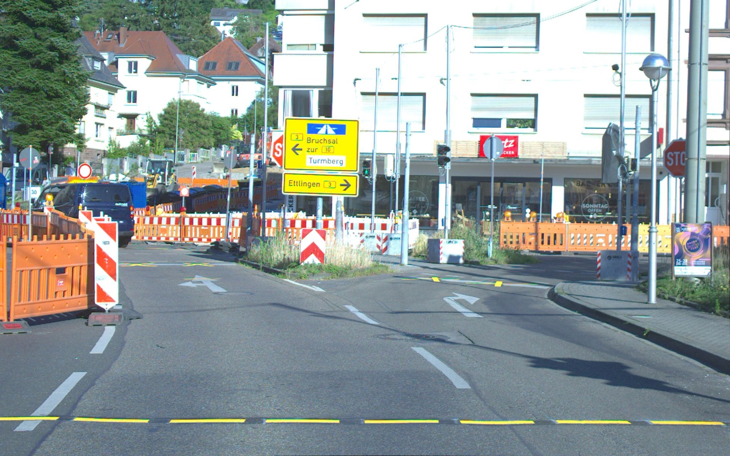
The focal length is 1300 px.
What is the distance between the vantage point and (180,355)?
13020mm

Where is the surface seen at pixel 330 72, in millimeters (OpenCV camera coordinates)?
(-1254, -5825, 50648)

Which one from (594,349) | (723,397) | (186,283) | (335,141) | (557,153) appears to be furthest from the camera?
(557,153)

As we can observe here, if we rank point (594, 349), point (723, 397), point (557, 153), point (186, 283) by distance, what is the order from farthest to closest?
1. point (557, 153)
2. point (186, 283)
3. point (594, 349)
4. point (723, 397)

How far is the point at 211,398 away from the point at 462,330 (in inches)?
247

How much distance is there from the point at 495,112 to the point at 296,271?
23811 mm

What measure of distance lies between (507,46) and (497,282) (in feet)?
80.6

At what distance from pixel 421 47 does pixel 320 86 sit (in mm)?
4304

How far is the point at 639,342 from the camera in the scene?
1509cm

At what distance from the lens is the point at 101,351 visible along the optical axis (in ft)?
43.3

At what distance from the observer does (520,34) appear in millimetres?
48862

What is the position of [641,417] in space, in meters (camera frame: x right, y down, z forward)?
(2.04, 1.41, 9.54)

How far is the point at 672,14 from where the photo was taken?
47.6 meters

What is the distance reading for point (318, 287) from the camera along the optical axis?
23391mm

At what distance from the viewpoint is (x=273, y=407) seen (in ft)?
31.9

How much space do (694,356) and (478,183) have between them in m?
39.9

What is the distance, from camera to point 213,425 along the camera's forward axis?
898 centimetres

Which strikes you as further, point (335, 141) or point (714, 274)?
point (335, 141)

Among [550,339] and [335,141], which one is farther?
[335,141]

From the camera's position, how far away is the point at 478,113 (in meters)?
48.9

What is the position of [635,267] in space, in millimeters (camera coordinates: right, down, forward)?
(5531, 887, 26434)

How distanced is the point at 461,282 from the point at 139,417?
55.0ft

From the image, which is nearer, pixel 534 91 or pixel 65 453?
pixel 65 453
